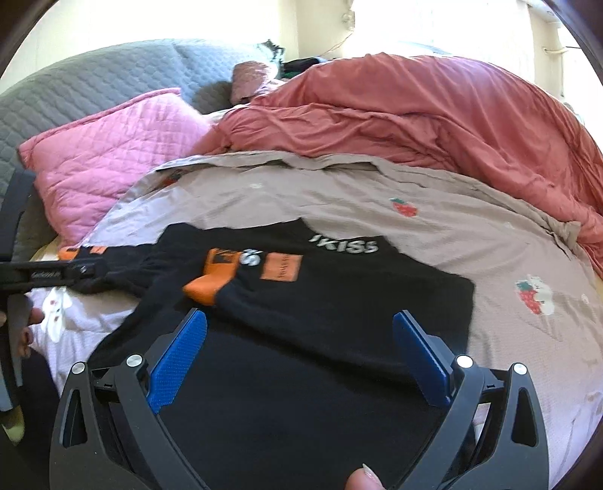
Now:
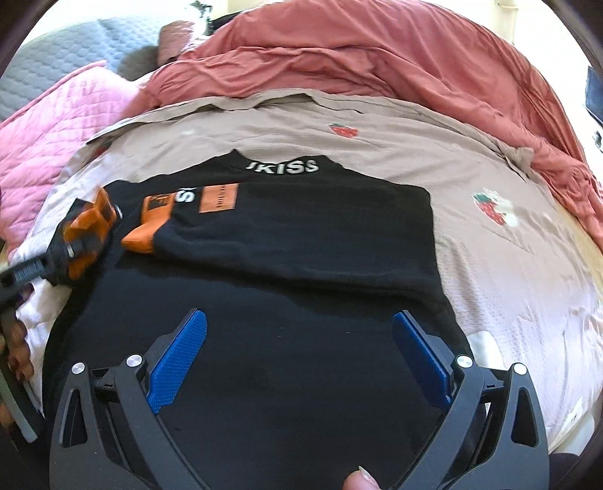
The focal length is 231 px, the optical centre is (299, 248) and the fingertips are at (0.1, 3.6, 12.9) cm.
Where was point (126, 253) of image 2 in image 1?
[186, 299]
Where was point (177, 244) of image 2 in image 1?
[236, 306]
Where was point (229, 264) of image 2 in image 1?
[281, 336]
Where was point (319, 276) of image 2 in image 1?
[356, 360]
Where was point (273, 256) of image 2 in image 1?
[320, 336]
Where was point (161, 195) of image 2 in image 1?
[227, 251]
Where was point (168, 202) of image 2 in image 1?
[233, 260]
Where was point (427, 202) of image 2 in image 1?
[470, 295]
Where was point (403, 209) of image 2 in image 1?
[445, 301]
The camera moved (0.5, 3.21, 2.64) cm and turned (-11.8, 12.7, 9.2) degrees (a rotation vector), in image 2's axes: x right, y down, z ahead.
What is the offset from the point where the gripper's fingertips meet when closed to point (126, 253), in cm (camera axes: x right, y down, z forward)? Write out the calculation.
In image 1: (186, 299)
Lens distortion: too large to triangulate
Estimated depth ≈ 20.2 cm
Right of the camera ≈ -18.9 cm
Down from the camera ≈ 0.6 cm
From the fingertips = (right, down, depth) - fingertips = (-18.9, 0.6, 20.2) - (0.1, 3.6, 12.9) = (-19.0, -3.0, 7.3) cm
If I closed now, would that point be between the fingertips? no
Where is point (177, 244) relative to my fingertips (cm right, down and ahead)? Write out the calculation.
In image 1: (236, 306)
Lens distortion: too large to triangulate
Estimated depth ≈ 19.5 cm
Right of the camera ≈ -11.4 cm
Down from the camera ≈ -0.4 cm
From the fingertips = (right, down, depth) - fingertips = (-11.4, -0.4, 19.5) - (0.1, 3.6, 12.9) = (-11.5, -4.0, 6.6) cm
If I closed now, would that point be between the fingertips? no
